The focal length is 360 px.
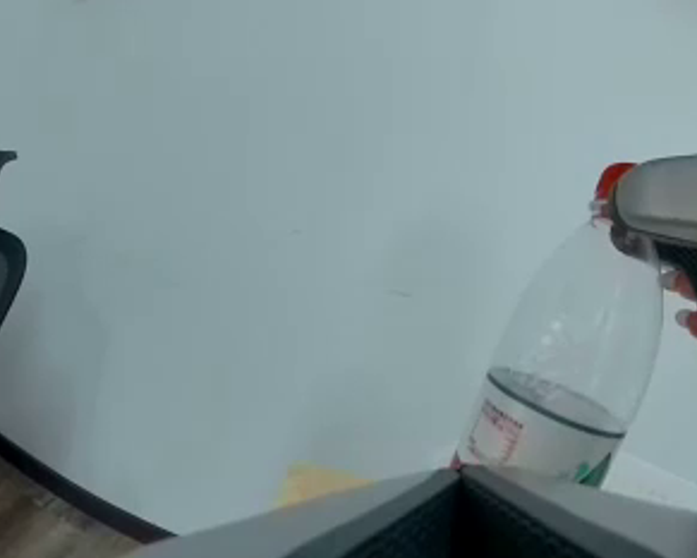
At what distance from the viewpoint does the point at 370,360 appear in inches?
33.13

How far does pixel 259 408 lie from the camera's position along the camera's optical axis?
0.890 m

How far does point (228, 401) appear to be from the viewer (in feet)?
2.952

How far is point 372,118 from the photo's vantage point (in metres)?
0.803

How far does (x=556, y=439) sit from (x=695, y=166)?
0.102 meters

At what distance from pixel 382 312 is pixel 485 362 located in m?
0.276

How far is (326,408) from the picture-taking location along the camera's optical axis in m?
0.866

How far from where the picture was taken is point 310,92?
2.685ft

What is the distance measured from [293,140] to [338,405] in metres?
0.632

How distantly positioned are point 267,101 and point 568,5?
815 mm

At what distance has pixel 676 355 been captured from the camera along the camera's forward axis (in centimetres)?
72.4

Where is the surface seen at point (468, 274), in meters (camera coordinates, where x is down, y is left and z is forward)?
(-0.012, -0.271, 0.796)

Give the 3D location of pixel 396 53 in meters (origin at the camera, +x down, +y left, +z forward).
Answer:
(-0.535, -0.088, 0.783)

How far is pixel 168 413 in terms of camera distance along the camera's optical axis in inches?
36.50

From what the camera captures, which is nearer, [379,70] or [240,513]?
[379,70]

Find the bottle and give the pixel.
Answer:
[568,372]

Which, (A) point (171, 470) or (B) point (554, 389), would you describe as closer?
(B) point (554, 389)
